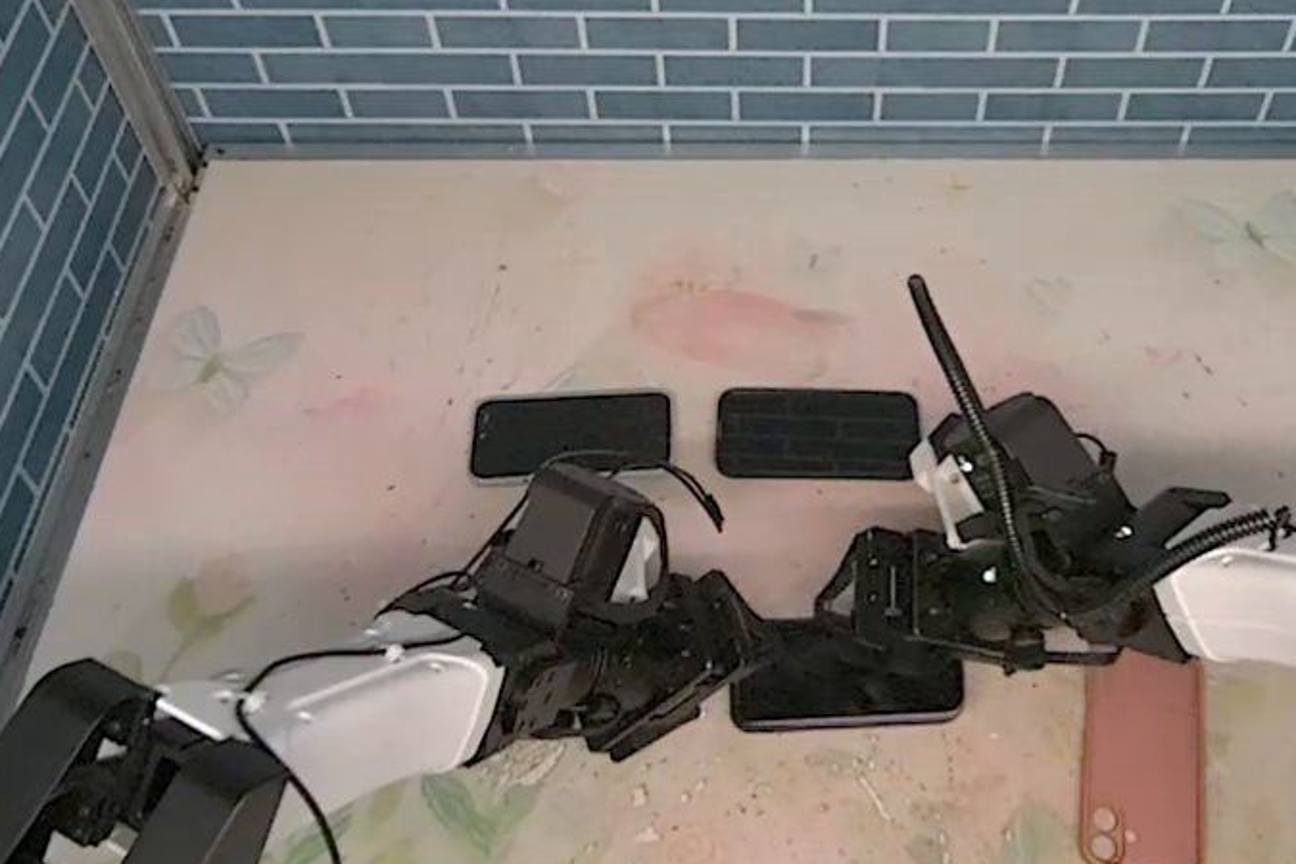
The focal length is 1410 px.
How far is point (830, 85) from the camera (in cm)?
122.1
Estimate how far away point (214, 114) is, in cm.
124.8
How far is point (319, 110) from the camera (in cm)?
124.1
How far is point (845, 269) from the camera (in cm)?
115.9
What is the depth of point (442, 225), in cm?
119.2
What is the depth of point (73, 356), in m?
1.106
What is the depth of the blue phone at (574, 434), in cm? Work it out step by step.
Opposite edges: (469, 434), (678, 434)
Physical size ~ 15.5 cm
Apparent size = 678 - 469 = 209 px
Distance = focal length * physical size / apparent size = 1410 * 15.5 / 209 = 104.6 cm
